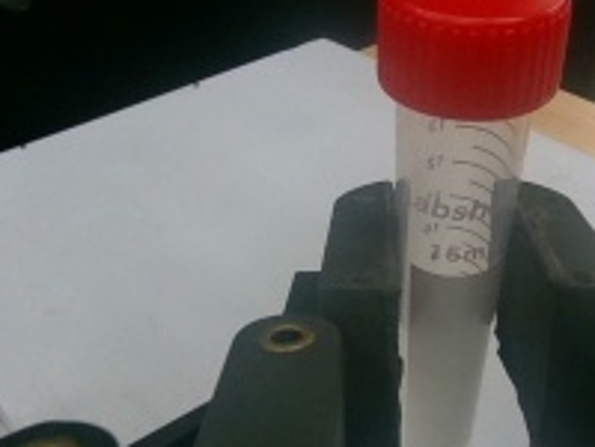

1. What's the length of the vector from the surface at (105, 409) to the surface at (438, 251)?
~220 millimeters
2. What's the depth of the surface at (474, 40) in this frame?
Estimated at 58 millimeters.
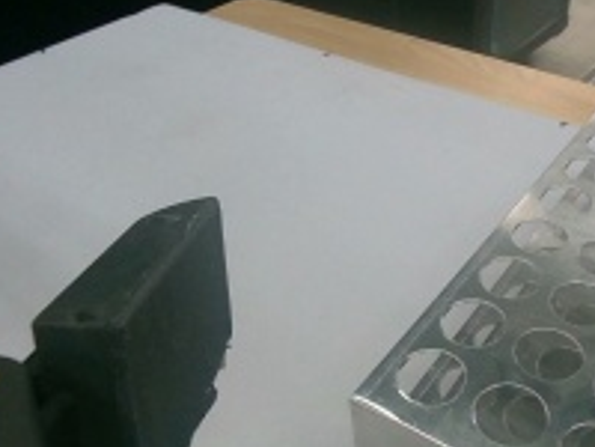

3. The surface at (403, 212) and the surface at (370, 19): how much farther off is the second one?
I'd say 1122 millimeters.
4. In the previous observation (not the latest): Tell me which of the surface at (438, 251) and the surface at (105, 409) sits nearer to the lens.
Going with the surface at (438, 251).
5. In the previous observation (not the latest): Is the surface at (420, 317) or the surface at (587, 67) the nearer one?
The surface at (420, 317).
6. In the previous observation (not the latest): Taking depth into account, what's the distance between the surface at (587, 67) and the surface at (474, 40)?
Just about 1539 millimeters.
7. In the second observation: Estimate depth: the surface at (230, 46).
544 millimeters, roughly.
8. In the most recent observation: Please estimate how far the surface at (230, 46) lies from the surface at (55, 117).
I'd say 149 millimeters.
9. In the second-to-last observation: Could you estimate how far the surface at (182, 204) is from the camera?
I'd estimate 374 millimeters.
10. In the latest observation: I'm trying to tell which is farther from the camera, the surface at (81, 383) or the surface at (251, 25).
The more distant is the surface at (251, 25).
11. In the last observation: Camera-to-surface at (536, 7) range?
The surface at (536, 7) sits about 1826 millimeters away.
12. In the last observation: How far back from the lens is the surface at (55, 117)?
Looks like 474 millimeters.
